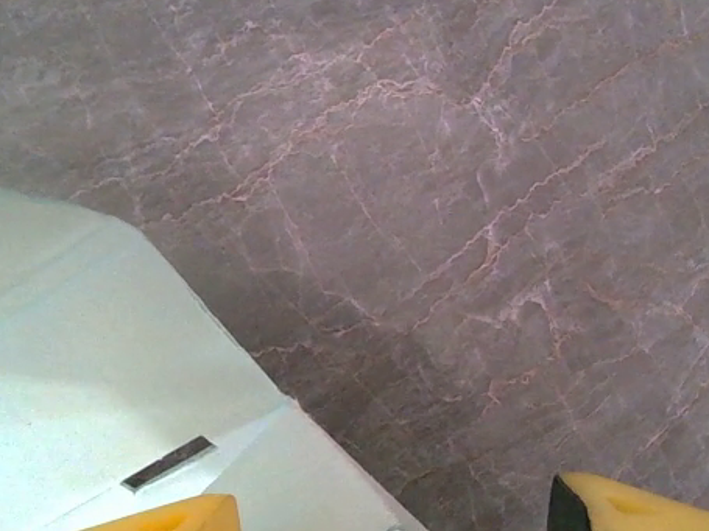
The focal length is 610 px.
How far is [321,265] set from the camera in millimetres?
198

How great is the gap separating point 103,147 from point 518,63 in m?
0.136

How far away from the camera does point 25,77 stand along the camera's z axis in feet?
0.549

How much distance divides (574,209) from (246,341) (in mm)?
127

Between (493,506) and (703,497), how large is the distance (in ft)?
0.364

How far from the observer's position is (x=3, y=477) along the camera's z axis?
0.153 m

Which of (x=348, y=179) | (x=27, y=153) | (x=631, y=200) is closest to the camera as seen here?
(x=27, y=153)

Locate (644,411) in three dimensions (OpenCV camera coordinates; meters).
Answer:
(0.121, 0.061, 0.248)

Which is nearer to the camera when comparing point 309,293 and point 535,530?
point 309,293

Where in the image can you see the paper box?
(81, 372)

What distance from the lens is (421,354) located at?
21.3 centimetres

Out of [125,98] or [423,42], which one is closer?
[125,98]

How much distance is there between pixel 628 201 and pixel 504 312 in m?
0.067

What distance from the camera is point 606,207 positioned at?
0.228 meters

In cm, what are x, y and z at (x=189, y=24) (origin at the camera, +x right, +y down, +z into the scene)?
(-4.7, -6.9, 17.7)

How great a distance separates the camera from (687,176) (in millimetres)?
238

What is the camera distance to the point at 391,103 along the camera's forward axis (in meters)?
0.198

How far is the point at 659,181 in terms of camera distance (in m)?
0.234
